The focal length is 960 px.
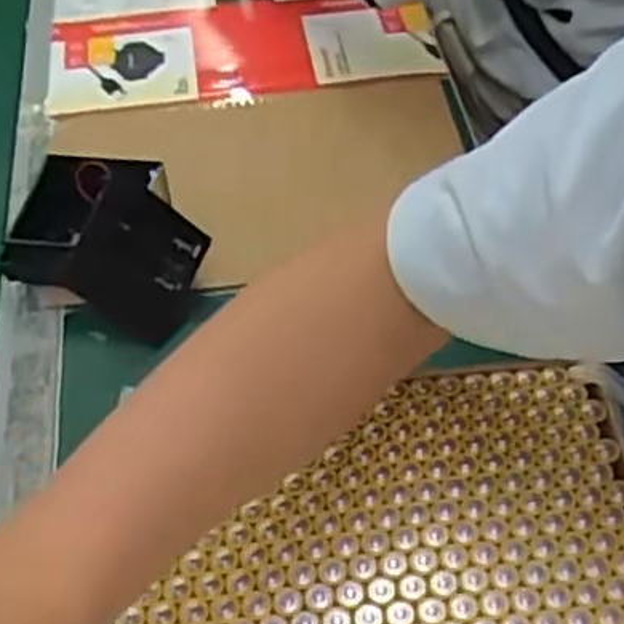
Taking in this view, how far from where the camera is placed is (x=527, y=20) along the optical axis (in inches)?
34.36

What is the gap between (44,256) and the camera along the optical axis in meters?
0.595

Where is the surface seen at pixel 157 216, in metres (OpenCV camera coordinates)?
(-0.093, -0.057, 0.584)

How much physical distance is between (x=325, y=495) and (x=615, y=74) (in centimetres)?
22.9

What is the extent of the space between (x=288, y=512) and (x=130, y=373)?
7.55 inches

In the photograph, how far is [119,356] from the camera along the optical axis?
1.964 ft

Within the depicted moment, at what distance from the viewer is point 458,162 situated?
0.402 metres

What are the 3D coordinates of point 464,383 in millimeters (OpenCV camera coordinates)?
(80, 37, 498)

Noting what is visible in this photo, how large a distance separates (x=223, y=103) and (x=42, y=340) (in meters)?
0.258

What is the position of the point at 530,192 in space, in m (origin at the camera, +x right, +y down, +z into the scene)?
(0.082, -0.044, 0.358)

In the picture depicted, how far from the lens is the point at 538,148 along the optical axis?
364mm

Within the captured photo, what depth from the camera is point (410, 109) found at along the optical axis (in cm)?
76.3

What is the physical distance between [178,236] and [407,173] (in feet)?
0.741

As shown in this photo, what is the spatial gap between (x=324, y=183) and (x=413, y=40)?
149mm

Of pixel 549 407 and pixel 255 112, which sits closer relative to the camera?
pixel 549 407

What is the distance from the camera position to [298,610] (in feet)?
1.367

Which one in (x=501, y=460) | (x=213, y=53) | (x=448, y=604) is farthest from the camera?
(x=213, y=53)

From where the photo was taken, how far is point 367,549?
43.6 cm

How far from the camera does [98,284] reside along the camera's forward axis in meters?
0.589

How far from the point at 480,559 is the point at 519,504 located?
0.036 meters

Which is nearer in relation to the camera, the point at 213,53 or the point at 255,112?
the point at 255,112

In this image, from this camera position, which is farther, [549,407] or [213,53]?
[213,53]

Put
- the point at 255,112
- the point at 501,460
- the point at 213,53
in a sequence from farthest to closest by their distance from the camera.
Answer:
the point at 213,53, the point at 255,112, the point at 501,460
